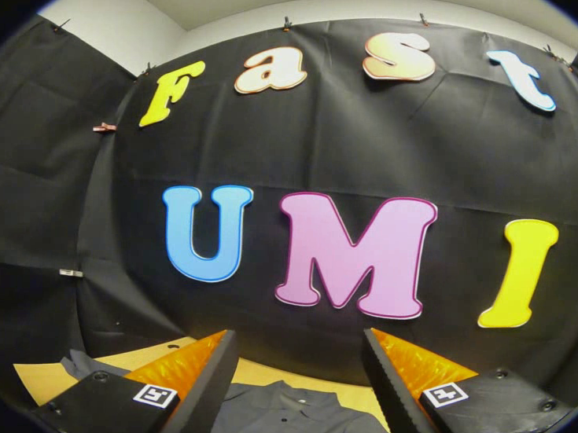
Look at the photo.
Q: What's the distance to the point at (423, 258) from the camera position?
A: Approximately 19.1 in.
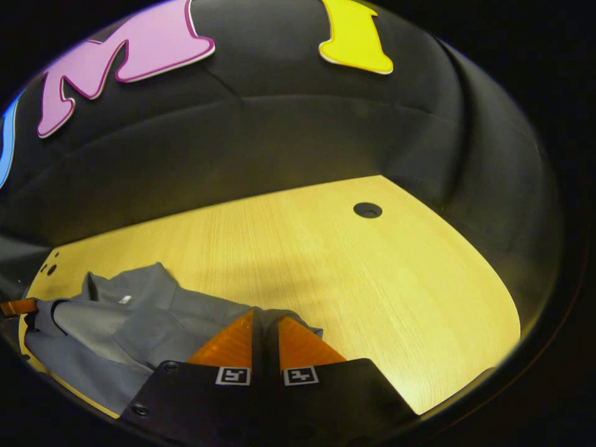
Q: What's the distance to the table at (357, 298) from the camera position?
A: Approximately 7.7 in.
